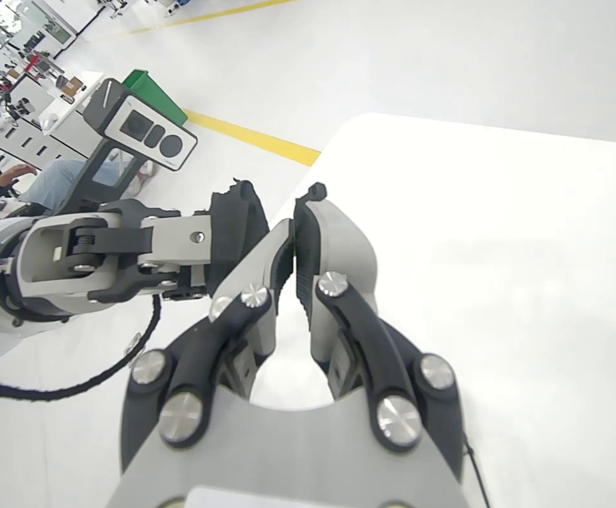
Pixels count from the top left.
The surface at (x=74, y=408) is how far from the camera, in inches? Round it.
60in
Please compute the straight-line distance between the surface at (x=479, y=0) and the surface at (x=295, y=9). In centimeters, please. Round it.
158cm
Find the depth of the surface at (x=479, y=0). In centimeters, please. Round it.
136cm
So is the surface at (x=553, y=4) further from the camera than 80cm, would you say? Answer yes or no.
Yes
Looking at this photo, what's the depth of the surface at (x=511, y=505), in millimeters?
243mm
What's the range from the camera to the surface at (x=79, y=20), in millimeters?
4917mm
